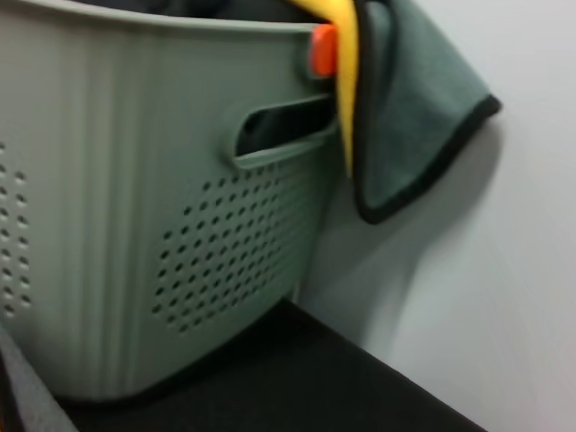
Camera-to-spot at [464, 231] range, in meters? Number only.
0.373

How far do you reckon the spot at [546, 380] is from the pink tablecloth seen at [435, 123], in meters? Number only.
Not visible.

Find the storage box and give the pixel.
[111, 185]

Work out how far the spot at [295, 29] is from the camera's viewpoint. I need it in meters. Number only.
0.269

